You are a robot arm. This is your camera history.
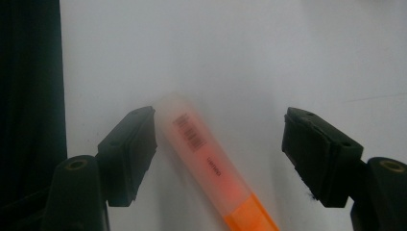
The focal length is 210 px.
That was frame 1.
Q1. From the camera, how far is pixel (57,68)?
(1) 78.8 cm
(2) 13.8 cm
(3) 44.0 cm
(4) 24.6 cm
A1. 2

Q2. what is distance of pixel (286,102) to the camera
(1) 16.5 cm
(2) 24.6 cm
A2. 1

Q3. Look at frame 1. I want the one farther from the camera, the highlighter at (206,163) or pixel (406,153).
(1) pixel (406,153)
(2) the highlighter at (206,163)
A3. 1

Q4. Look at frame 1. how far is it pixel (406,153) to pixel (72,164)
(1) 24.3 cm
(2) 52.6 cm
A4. 1

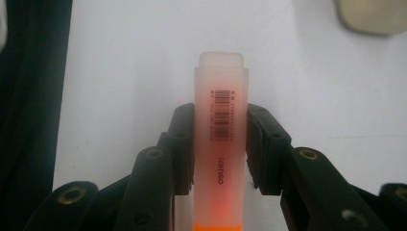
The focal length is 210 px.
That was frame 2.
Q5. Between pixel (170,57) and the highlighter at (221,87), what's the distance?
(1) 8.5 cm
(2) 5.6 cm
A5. 1

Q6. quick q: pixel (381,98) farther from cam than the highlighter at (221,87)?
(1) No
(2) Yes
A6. 2

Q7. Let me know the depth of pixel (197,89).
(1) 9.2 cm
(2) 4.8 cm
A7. 1

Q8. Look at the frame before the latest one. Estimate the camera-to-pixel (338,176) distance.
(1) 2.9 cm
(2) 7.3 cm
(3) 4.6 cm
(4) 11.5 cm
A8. 2

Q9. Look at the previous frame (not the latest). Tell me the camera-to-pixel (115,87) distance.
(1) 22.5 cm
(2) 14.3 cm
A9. 2

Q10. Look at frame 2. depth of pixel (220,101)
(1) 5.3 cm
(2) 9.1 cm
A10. 2

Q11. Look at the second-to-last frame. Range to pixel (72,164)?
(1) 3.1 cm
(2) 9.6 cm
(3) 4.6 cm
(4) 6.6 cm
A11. 4

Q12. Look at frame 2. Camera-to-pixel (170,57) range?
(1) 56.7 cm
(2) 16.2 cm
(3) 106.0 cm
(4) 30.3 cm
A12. 2

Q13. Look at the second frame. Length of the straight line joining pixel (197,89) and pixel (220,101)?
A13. 1.1 cm

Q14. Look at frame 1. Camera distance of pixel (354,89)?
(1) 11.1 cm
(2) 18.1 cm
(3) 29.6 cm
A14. 2

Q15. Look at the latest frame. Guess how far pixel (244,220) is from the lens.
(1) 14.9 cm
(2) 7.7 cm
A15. 1

